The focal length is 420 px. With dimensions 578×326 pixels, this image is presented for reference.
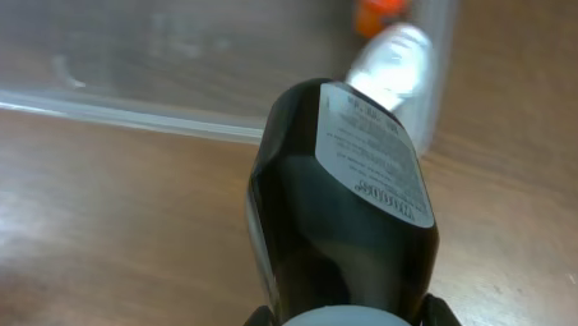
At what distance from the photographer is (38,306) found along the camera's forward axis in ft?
1.353

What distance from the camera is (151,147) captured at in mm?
374

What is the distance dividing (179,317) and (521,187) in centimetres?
32.9

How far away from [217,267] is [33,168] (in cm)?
18.8

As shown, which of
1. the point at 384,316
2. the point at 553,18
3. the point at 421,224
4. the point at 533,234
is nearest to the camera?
the point at 384,316

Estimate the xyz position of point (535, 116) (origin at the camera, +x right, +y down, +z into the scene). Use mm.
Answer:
(203, -38, 324)

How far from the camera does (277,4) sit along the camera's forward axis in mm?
341

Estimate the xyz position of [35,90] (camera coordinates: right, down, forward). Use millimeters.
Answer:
(-220, -63, 382)

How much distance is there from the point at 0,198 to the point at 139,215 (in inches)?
5.19

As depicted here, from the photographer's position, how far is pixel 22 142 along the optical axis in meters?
0.391

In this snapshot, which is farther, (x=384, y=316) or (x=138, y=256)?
(x=138, y=256)

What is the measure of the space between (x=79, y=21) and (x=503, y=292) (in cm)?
43.4

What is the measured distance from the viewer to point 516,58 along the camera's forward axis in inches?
12.61

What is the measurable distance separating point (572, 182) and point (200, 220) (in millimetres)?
322

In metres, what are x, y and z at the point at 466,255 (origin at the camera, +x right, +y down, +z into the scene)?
(0.155, 0.080, 0.347)

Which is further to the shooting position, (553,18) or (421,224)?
(553,18)

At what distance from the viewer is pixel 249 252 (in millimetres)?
375

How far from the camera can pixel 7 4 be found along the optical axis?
37.5 centimetres

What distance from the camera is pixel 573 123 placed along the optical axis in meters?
0.320

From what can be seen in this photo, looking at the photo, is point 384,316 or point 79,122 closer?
point 384,316

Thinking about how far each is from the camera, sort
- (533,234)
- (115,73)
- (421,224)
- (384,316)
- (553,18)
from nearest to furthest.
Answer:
1. (384,316)
2. (421,224)
3. (553,18)
4. (533,234)
5. (115,73)

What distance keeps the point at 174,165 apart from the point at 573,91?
1.121ft

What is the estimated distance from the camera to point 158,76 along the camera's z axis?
36.4 centimetres
